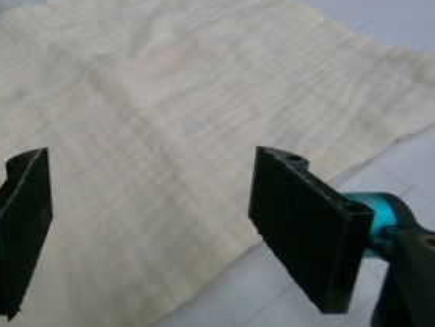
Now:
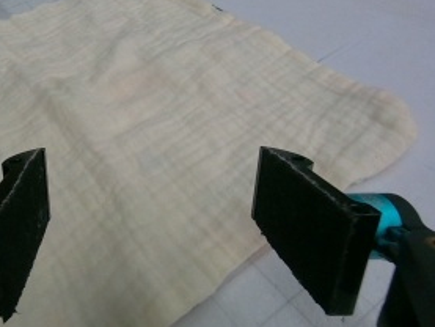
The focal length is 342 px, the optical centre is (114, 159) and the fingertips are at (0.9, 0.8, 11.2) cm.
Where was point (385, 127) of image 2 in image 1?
[429, 86]
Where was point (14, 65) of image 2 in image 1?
[54, 44]
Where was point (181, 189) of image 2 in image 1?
[226, 148]
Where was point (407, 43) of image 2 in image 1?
out of view
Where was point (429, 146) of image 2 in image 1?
out of view
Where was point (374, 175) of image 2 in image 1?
[420, 131]
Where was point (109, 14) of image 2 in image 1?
out of view
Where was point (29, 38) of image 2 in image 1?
[65, 20]
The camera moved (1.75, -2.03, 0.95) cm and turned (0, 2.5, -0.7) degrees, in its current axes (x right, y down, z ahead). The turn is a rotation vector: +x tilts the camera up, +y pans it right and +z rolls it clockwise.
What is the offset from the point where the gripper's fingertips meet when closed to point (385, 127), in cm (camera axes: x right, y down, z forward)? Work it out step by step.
In image 1: (429, 86)
Lens distortion: small
With the camera's turn undone = (429, 86) rotated by (0, -2.5, 0.7) degrees = (403, 92)
Shift in y = 92 − 127 = -35 px
Pixels from centre = 92 − 159 = -67 px
Depth = (focal length × move down − pixels from centre × move ahead) ÷ shift = (342 × (-2.03) − (-67) × 0.95) ÷ (-35) = (-694.26 − (-63.65)) ÷ (-35) = -630.61 ÷ (-35) = 18.0 cm
Right of the camera = (x − centre x) × depth ÷ focal length = (385 − 114) × 18.0 ÷ 342 = 14.3 cm
Down from the camera = (y − centre y) × depth ÷ focal length = (127 − 159) × 18.0 ÷ 342 = -1.7 cm
From the fingertips = (right, down, depth) − fingertips = (14.3, -1.7, 18.0) − (0.9, 0.8, 11.2) = (13.4, -2.5, 6.8) cm
If I closed now, would that point be between the fingertips? no
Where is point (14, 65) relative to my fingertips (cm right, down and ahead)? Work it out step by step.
In image 1: (54, 44)
Lens distortion: small
With the camera's turn undone = (54, 44) rotated by (0, -2.5, 0.7) degrees = (40, 42)
Shift in x = 40 − 14 = 26 px
Pixels from centre = 40 − 114 = -74 px
Depth = (focal length × move right − pixels from centre × move ahead) ÷ shift = (342 × 1.75 − (-74) × 0.95) ÷ 26 = (598.5 − (-70.3)) ÷ 26 = 668.8 ÷ 26 = 25.7 cm
Right of the camera = (x − centre x) × depth ÷ focal length = (14 − 114) × 25.7 ÷ 342 = -7.5 cm
Down from the camera = (y − centre y) × depth ÷ focal length = (65 − 159) × 25.7 ÷ 342 = -7.1 cm
From the fingertips = (right, down, depth) − fingertips = (-7.5, -7.1, 25.7) − (0.9, 0.8, 11.2) = (-8.4, -7.9, 14.5) cm
If I closed now, would that point be between the fingertips? no
